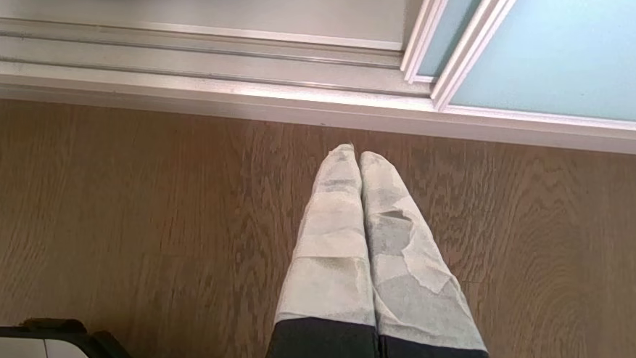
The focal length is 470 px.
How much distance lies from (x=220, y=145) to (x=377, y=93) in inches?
9.78

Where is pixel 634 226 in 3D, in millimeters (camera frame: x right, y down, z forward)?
(476, 72, 701)

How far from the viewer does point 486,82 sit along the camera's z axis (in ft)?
1.904

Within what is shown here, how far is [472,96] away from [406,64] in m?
0.098

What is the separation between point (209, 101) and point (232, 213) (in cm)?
16.8

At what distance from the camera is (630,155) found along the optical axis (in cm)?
72.8

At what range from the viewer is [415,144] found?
72.1cm

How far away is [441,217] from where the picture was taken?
693 mm

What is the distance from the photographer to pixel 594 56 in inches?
19.91

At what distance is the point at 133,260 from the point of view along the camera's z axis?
0.666 m

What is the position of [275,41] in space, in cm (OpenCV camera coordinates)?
(-6.3, -20.1, 68.5)

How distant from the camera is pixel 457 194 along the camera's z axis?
70.2 cm

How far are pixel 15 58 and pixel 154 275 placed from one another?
37.2 centimetres

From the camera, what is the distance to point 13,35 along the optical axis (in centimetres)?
67.7

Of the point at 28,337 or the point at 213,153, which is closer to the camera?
the point at 28,337

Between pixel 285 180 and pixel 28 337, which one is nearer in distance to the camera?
pixel 28 337

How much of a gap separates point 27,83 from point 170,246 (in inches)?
12.58

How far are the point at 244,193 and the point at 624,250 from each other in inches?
22.54

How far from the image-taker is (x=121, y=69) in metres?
0.668

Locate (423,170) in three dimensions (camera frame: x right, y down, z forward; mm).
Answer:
(158, -13, 711)

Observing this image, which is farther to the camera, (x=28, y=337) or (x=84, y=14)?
(x=84, y=14)
